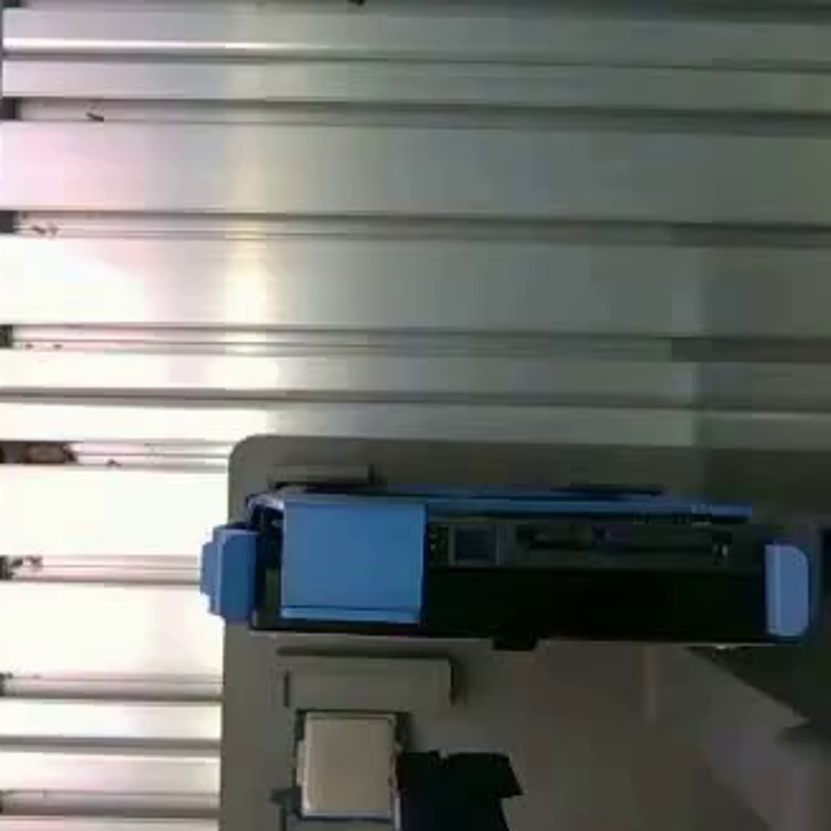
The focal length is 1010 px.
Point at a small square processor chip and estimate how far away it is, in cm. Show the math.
Location: (345, 761)
Opposite edges: (344, 819), (350, 713)
Size in pixels = sqrt((350 - 344)^2 + (819 - 713)^2) = 106 px
Actual size: about 3.3 cm
Depth = focal length * actual size / size in pixels = 1010 * 3.3 / 106 = 31.4 cm
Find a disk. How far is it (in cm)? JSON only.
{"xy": [500, 563], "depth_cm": 19.0}
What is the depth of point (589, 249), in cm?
34.9
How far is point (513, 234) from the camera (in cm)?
35.0
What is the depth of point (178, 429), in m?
0.347
